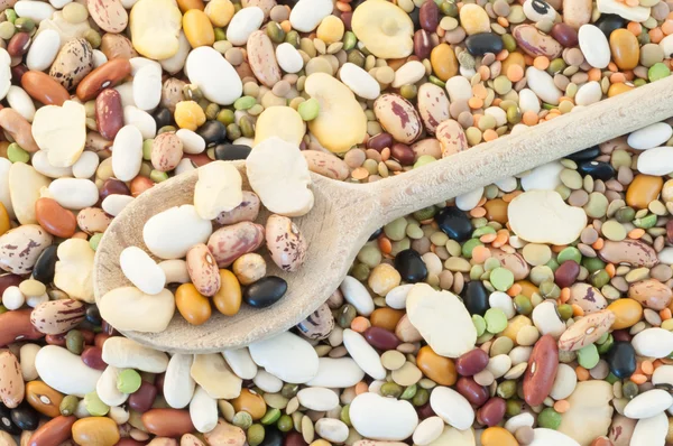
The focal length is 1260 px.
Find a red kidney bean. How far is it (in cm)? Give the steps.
Location: (541, 370)
Opposite edges: (532, 405), (550, 335)
Apparent size = √((550 − 532)² + (405 − 335)²) = 72 px
Real size ≈ 1.7 cm
Distance from the camera = focal length × real size / apparent size = 1260 × 1.7 / 72 = 29.8 cm
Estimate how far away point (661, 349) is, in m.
0.30
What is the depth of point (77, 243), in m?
0.31
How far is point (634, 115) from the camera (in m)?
0.32
